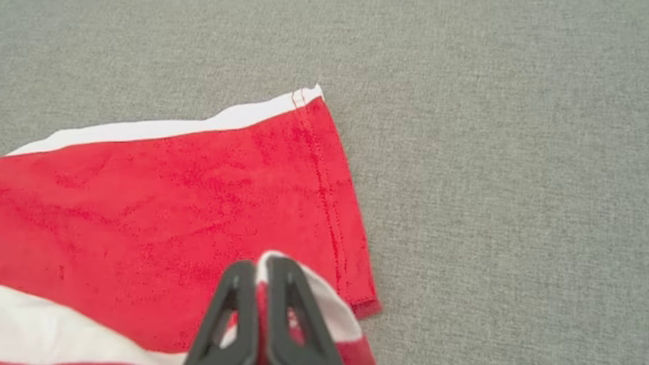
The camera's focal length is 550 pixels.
**Question:** How far is the point at (550, 59) from where the picture was taken? Answer in millimeters. Return JSON.
**Answer:** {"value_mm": 354}

**Question:** What's the camera depth reading for the point at (563, 359)? Answer in millimeters. Return JSON.
**Answer:** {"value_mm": 257}

**Question:** What is the depth separation between the point at (483, 356) and the point at (451, 109), the farther of the two? Answer in millimeters. Return JSON.
**Answer:** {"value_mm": 76}

**Question:** Give the depth of the point at (17, 248) relative to the camera. Answer in millimeters. Return JSON.
**Answer:** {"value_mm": 284}

**Question:** Need depth of the point at (527, 282) from the camera. Answer in millimeters. Return JSON.
**Answer:** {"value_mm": 276}

**Question:** What's the camera's distance to the point at (402, 330)? Answer in millimeters. Return JSON.
**Answer:** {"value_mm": 267}

**Question:** Estimate the real-world distance between the point at (483, 356) and the point at (402, 330). Answer in millimeters. Return JSON.
**Answer:** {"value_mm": 37}

